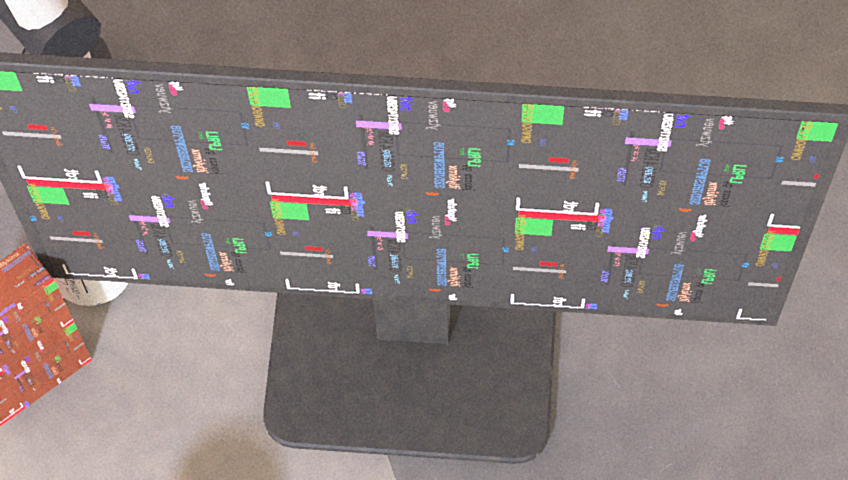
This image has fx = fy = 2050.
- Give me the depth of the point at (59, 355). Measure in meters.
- Approximately 1.6 m.
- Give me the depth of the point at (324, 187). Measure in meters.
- Approximately 1.3 m.
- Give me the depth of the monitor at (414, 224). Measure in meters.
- Approximately 1.4 m.
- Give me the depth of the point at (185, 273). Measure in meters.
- Approximately 1.5 m.
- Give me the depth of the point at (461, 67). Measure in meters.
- Approximately 1.7 m.
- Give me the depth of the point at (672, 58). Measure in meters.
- Approximately 1.7 m.
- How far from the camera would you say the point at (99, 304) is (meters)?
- Approximately 1.6 m.
